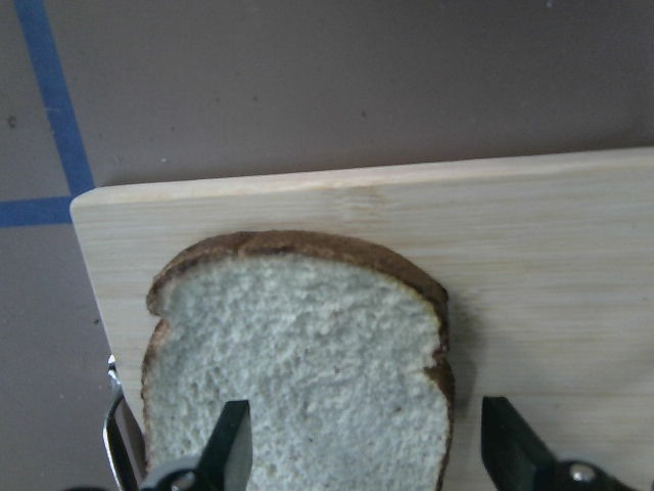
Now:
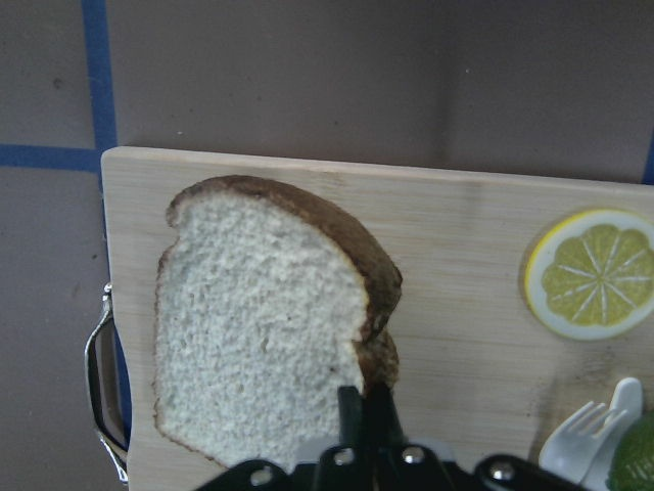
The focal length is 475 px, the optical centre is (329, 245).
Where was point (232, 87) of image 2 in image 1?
[217, 89]
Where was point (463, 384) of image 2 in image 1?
[590, 451]
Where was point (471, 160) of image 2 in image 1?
[569, 136]
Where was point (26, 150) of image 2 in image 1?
out of view
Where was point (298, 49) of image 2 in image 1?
[296, 20]
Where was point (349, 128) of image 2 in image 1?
[383, 118]
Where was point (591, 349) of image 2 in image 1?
out of view
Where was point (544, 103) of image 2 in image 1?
out of view
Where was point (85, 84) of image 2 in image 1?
[42, 117]
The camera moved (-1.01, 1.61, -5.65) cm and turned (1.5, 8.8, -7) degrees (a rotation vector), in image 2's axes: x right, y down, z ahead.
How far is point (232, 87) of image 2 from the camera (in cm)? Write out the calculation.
In image 1: (217, 89)
Lens distortion: small
Corrected for the turn = (217, 89) rotated by (-1.5, -8.8, 7) degrees = (158, 78)
Disparity in x = 158 - 232 = -74 px
Pixels from centre = 158 - 329 = -171 px
Depth = (focal length · move right - pixels from centre · move ahead) / disparity = (475 · (-1.01) - (-171) · (-5.65)) / (-74) = (-479.75 - 966.15) / (-74) = -1445.9 / (-74) = 19.5 cm
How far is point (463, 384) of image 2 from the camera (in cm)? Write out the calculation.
In image 1: (590, 451)
Lens distortion: small
Corrected for the turn = (590, 451) rotated by (-1.5, -8.8, 7) degrees = (479, 477)
Disparity in y = 477 - 384 = 93 px
Pixels from centre = 477 - 245 = 232 px
Depth = (focal length · move down - pixels from centre · move ahead) / disparity = (475 · 1.61 - 232 · (-5.65)) / 93 = (764.75 - (-1310.8)) / 93 = 2075.55 / 93 = 22.3 cm
